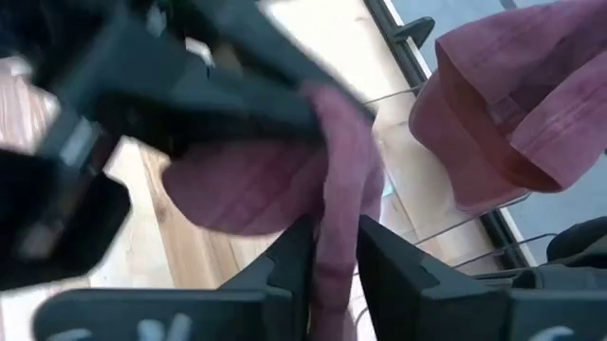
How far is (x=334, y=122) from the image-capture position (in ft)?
0.284

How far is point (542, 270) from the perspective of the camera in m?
0.221

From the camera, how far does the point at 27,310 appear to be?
1.106 ft

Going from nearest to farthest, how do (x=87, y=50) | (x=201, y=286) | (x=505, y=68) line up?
1. (x=87, y=50)
2. (x=505, y=68)
3. (x=201, y=286)

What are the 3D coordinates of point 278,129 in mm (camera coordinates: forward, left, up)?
(95, 8, 13)

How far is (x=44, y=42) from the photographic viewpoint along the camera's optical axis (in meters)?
0.092

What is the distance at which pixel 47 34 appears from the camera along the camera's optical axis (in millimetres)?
90

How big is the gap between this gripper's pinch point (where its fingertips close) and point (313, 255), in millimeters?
25

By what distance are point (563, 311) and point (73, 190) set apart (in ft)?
0.407

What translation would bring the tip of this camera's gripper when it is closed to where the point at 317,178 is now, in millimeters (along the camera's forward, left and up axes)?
(0, 6, 16)

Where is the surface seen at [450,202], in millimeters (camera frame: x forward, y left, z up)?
(421, -200, -41)

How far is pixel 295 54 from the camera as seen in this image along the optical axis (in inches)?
3.54

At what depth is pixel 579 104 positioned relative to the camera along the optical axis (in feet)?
0.773

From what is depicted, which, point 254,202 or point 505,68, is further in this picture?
point 505,68

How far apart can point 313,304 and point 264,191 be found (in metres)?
0.048

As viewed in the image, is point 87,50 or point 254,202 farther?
point 254,202

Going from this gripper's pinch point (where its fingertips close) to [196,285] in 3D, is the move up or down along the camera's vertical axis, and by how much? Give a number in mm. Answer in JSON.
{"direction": "down", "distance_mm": 115}

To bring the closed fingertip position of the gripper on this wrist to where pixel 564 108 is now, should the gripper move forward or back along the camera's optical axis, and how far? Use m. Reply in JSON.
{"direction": "forward", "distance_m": 0.131}

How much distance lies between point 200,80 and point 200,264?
0.327 metres

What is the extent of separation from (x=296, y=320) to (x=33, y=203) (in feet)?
0.299

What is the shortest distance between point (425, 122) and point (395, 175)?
8.1 cm

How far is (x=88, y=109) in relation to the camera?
0.260ft

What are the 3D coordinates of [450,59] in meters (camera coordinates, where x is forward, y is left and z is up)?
(0.304, -0.146, 0.113)

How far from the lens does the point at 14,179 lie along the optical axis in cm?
9.2

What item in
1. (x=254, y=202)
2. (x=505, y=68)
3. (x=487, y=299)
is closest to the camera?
(x=487, y=299)

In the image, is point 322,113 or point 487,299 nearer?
point 487,299

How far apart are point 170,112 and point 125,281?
0.335 metres
